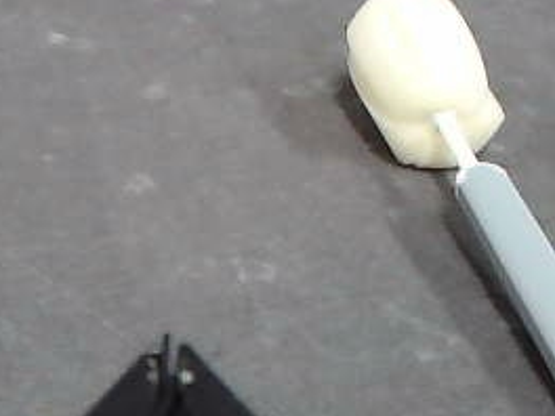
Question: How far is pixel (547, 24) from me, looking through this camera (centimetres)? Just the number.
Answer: 55.6

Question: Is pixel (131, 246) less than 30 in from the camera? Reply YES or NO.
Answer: YES

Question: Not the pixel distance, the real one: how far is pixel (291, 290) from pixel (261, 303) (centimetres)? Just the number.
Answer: 1.3

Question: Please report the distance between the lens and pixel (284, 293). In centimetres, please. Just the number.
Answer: 33.8

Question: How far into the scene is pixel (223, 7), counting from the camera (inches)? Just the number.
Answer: 21.8

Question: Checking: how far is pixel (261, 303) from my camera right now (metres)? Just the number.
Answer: 0.332

